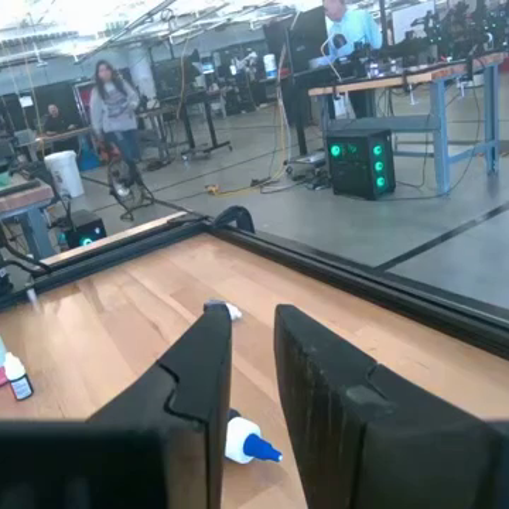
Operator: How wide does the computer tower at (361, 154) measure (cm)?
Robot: Somewhere near 49 cm.
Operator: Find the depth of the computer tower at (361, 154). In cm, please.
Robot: 334 cm, roughly.
